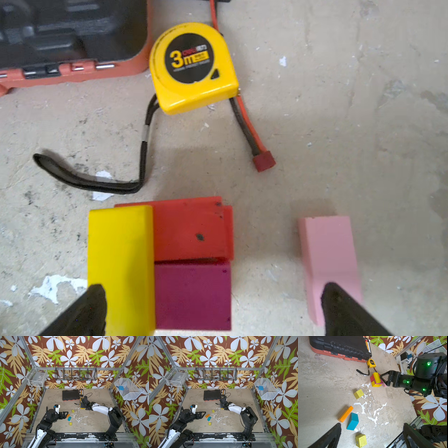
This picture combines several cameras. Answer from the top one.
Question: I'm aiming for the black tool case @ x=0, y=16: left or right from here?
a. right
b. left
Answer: b

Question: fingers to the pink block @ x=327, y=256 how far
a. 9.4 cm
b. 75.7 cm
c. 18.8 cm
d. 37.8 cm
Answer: a

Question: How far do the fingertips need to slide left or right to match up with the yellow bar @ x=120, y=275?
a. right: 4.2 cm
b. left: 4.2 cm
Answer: b

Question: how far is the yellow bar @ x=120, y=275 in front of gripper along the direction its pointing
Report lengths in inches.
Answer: 0.7 in

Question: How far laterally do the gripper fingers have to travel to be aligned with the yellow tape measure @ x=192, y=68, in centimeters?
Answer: left: 1.1 cm

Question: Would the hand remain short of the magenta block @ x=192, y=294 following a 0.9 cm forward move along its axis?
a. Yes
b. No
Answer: a

